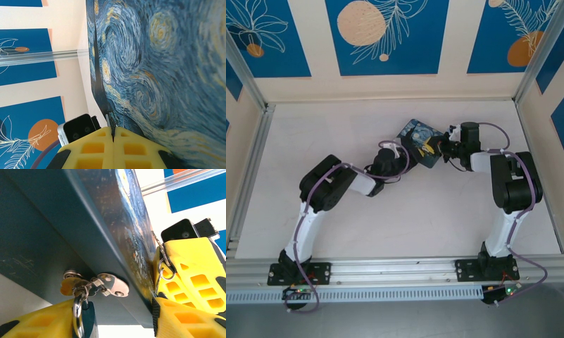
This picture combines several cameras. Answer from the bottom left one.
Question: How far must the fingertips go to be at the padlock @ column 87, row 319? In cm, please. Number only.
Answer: 2.0

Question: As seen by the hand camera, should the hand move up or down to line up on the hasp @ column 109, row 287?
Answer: up

